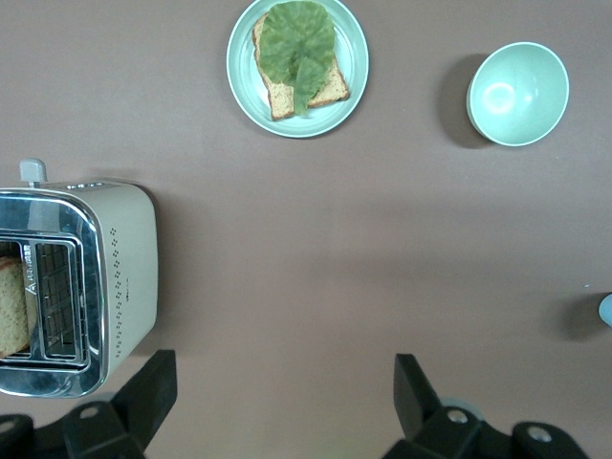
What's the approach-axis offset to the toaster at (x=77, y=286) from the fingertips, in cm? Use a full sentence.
The fingertips would come level with the toaster at (x=77, y=286) after a forward move of 24.9 cm.
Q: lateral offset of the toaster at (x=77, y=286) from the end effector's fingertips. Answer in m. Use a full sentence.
Relative to the jaws, the side-to-side position of the toaster at (x=77, y=286) is 0.251 m to the left.
